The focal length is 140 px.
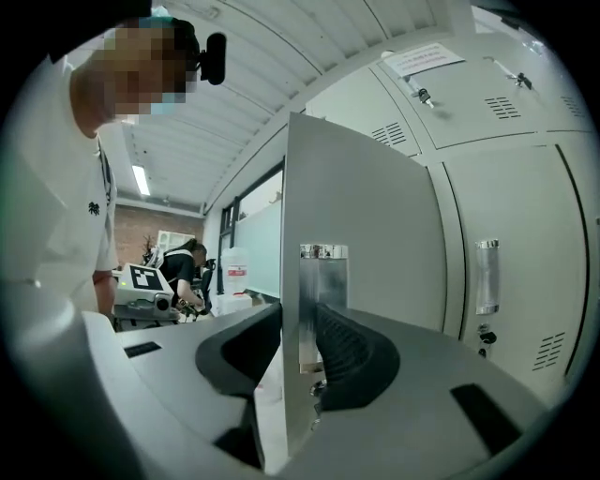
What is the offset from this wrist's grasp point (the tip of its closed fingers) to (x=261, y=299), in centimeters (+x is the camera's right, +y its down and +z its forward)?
(-56.3, 83.3, 181.7)

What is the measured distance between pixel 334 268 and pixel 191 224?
4787 millimetres

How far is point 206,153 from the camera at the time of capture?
1849mm

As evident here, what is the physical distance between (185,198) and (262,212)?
2858 mm

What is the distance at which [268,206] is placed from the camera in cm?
203.4

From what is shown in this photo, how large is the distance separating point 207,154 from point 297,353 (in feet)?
9.06

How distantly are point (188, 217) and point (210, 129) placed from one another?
3.11 metres

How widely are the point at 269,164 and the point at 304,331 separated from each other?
2.29 metres

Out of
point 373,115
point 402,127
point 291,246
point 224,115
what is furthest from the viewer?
point 224,115

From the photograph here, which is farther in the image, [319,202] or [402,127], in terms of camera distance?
[402,127]

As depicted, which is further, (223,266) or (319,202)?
(223,266)

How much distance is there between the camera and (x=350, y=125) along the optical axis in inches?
12.60

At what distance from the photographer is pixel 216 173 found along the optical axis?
245.3 cm

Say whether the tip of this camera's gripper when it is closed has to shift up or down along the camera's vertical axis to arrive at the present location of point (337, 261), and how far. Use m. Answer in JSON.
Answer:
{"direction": "up", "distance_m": 0.034}

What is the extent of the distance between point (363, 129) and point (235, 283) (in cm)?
149.3

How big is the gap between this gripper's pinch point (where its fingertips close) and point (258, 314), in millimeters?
31

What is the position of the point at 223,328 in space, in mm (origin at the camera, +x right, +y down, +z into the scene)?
(-39, 46, 60)

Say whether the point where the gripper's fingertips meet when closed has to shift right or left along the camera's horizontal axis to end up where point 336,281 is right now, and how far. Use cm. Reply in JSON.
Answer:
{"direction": "right", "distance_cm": 3.6}

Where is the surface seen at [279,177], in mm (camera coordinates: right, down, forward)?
(-301, -889, 1966)

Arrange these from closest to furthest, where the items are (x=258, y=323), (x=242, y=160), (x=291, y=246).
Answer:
(x=258, y=323) → (x=291, y=246) → (x=242, y=160)

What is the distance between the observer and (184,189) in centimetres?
278.3

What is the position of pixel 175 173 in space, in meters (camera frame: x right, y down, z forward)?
(-2.492, -1.294, 2.147)

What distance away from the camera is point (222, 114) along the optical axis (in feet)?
4.12

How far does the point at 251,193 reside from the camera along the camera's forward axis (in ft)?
8.51

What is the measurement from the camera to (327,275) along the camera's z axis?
111mm

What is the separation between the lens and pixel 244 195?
281.0 centimetres

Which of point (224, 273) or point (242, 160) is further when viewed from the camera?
point (242, 160)
